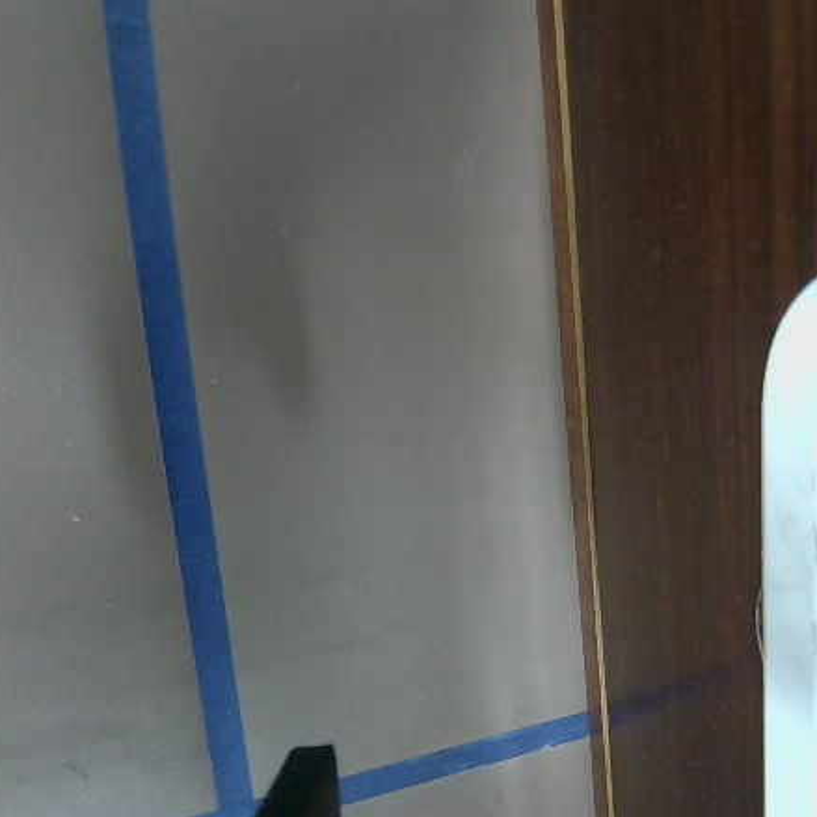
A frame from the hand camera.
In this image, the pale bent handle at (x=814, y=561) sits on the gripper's right.
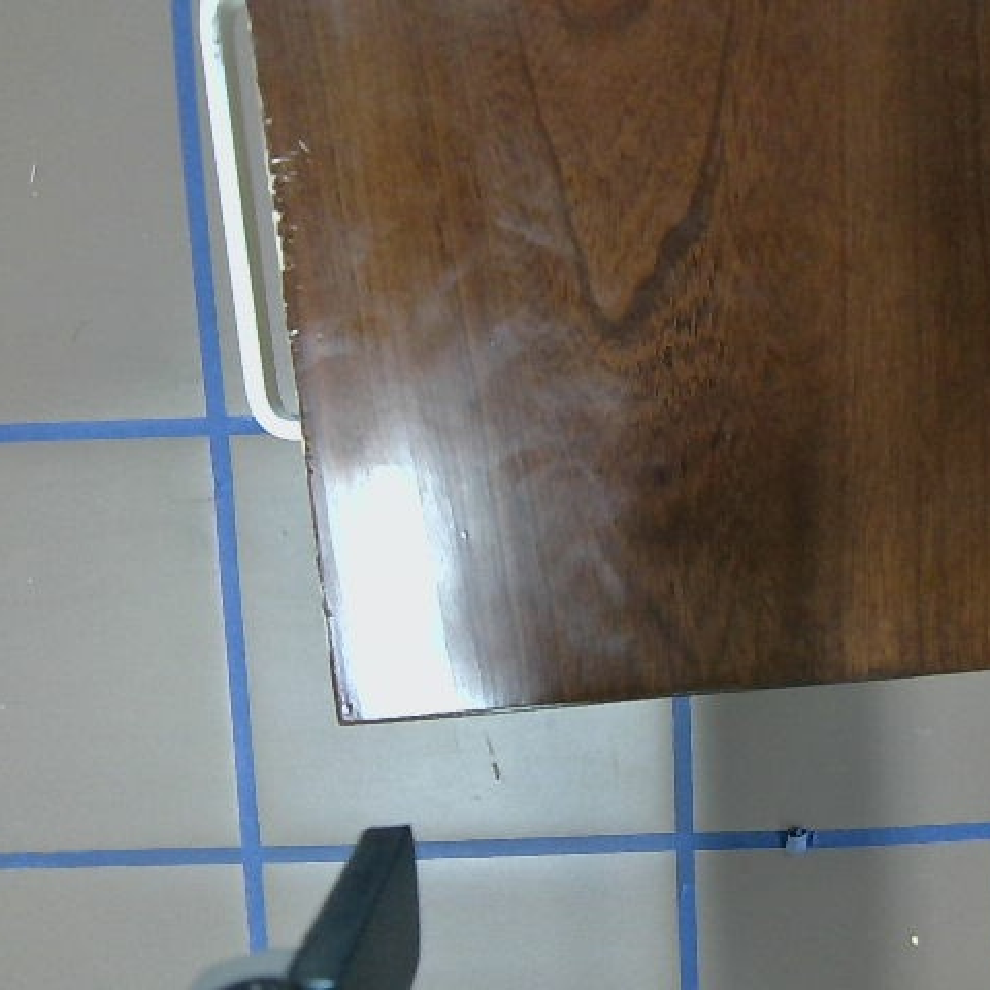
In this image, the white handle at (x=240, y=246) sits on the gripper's left.
